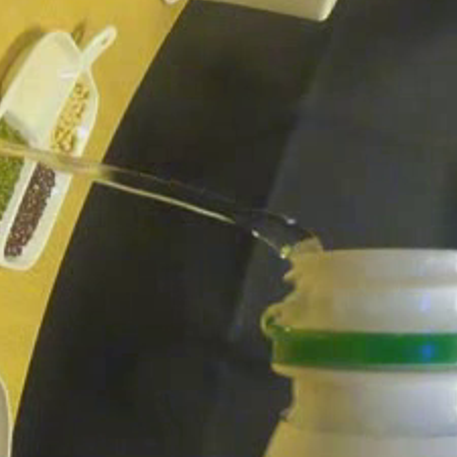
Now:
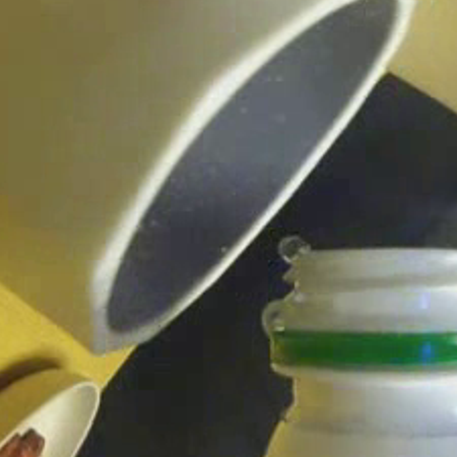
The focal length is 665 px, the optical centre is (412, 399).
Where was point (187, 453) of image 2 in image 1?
[135, 408]
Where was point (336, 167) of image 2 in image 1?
[167, 95]
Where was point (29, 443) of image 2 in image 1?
out of view
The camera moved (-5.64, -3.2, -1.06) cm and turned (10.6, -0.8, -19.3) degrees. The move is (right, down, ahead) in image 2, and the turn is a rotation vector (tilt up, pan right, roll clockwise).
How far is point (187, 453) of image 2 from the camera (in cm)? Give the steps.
Match in image 1: (135, 408)
Lens distortion: too large to triangulate
Depth ≈ 68.9 cm
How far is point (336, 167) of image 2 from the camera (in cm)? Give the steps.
Match in image 1: (167, 95)
Lens distortion: too large to triangulate
Depth ≈ 75.5 cm
